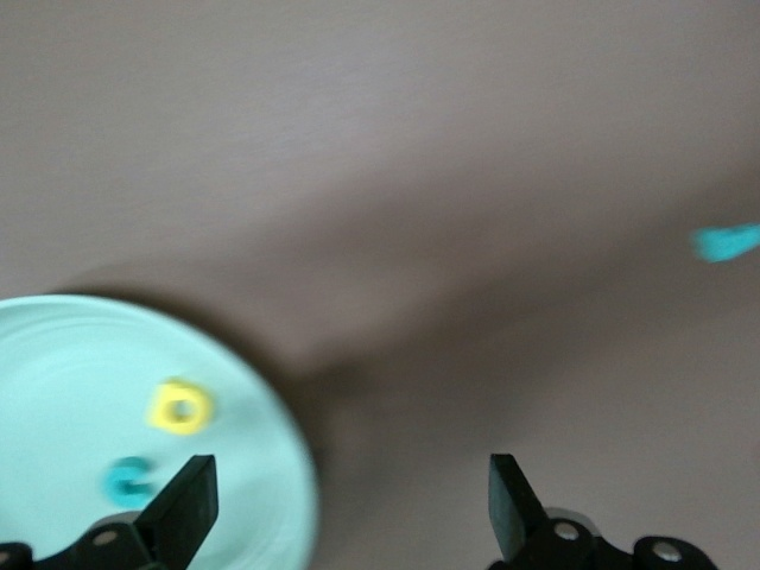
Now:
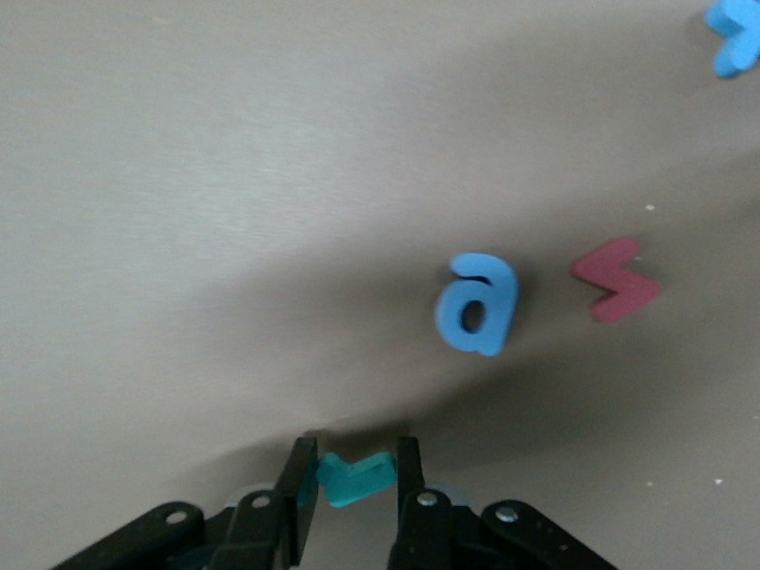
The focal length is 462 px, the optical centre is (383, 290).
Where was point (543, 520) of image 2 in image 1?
on the gripper
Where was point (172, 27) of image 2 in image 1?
out of view
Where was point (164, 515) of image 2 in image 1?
on the gripper
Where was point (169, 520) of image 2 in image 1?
on the gripper
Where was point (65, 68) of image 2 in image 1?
out of view
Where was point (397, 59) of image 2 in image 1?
out of view
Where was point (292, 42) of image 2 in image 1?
out of view
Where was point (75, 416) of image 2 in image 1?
[520, 222]
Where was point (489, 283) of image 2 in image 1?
out of view
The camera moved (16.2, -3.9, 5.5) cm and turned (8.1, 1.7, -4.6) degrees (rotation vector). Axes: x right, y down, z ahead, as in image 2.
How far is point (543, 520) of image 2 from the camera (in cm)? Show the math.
Match in image 1: it moves with the camera, so can't triangulate
Depth by eye ≈ 10.7 cm
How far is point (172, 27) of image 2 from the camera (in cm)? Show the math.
Match in image 1: out of view, so can't triangulate
Depth by eye ≈ 14.4 cm
